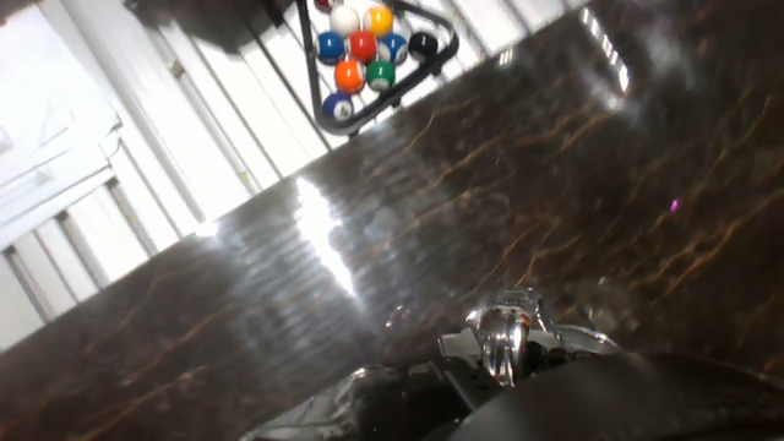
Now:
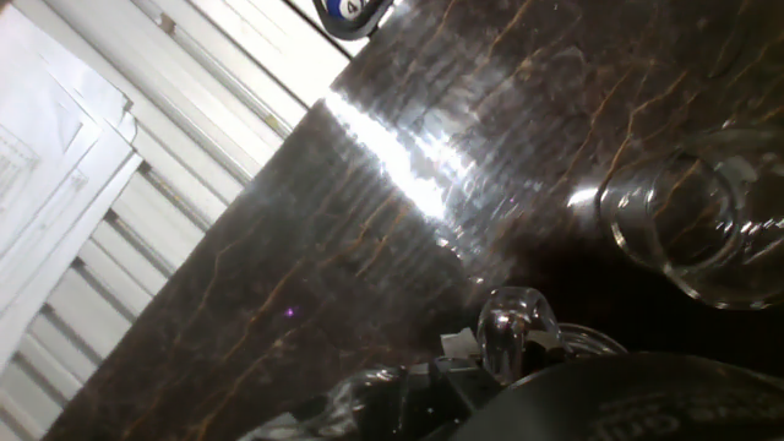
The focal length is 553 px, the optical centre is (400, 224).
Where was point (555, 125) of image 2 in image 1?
[476, 249]
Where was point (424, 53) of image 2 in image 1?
[390, 163]
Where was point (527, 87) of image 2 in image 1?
[462, 213]
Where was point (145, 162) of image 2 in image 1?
[114, 178]
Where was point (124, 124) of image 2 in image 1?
[108, 140]
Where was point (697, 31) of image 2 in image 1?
[593, 209]
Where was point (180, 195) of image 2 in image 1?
[138, 216]
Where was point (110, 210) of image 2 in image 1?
[64, 211]
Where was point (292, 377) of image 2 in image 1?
[189, 411]
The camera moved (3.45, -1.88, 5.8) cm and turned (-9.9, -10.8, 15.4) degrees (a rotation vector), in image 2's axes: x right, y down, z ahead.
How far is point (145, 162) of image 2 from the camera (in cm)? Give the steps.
Match in image 1: (114, 178)
Lens distortion: small
With the camera's turn undone = (114, 178) rotated by (9.9, 10.8, -15.4) degrees = (217, 148)
Parallax in x = 217 - 145 = 72 px
Pixels from centre = 217 - 400 = -183 px
Depth = (focal length * move right - pixels from centre * move ahead) / parallax = (553 * 3.45 - (-183) * 5.8) / 72 = (1907.85 - (-1061.4)) / 72 = 2969.25 / 72 = 41.2 cm
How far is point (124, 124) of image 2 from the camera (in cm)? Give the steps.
Match in image 1: (108, 140)
Lens distortion: small
With the camera's turn undone = (108, 140) rotated by (9.9, 10.8, -15.4) degrees = (200, 115)
Parallax in x = 200 - 124 = 76 px
Pixels from centre = 200 - 400 = -200 px
Depth = (focal length * move right - pixels from centre * move ahead) / parallax = (553 * 3.45 - (-200) * 5.8) / 76 = (1907.85 - (-1160)) / 76 = 3067.85 / 76 = 40.4 cm
